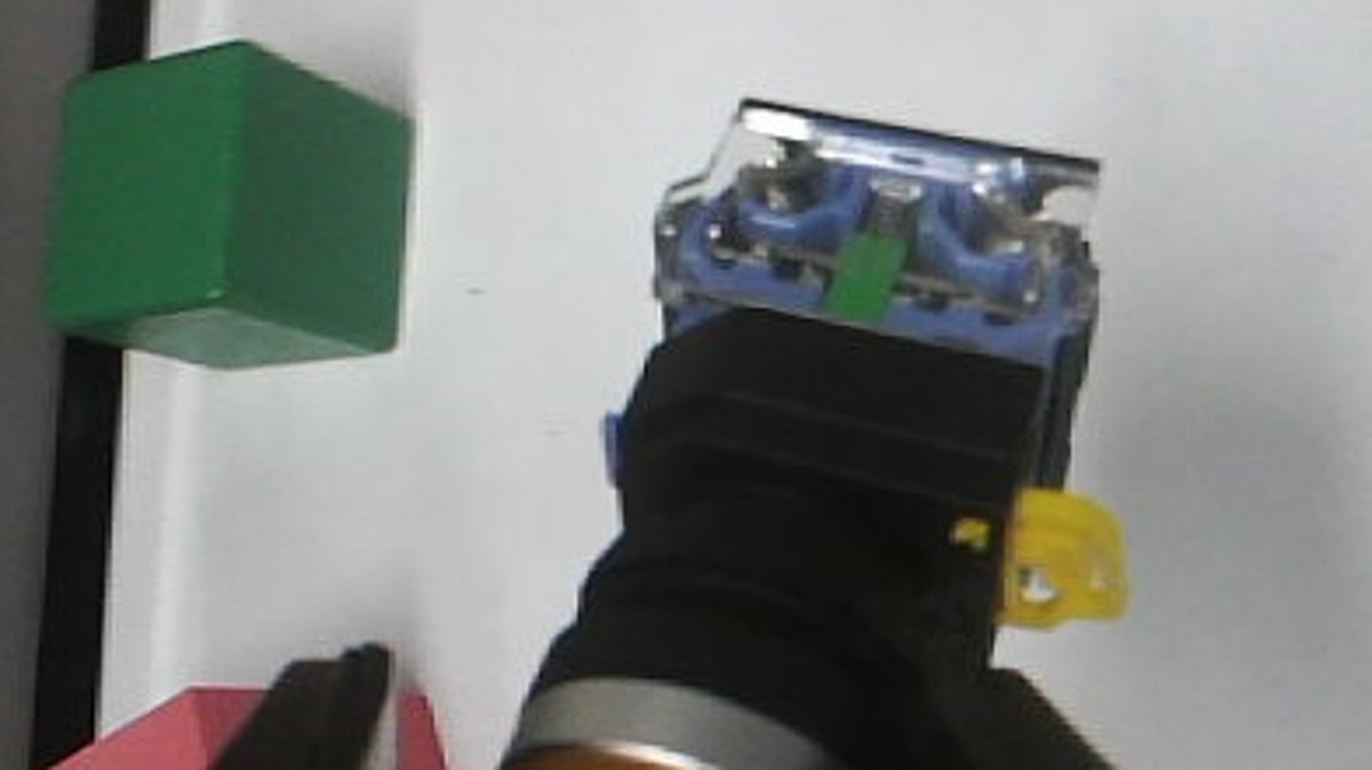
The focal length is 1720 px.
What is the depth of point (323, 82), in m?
0.321
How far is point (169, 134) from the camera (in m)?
0.310
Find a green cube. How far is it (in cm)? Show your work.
Position in the image: (229, 194)
Edges: (60, 191), (405, 218)
Apparent span = sqrt((405 - 60)^2 + (218 - 191)^2) = 346 px
True span: about 6.3 cm
Distance = focal length * true span / apparent span = 1720 * 6.3 / 346 = 31.3 cm
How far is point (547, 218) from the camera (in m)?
0.324
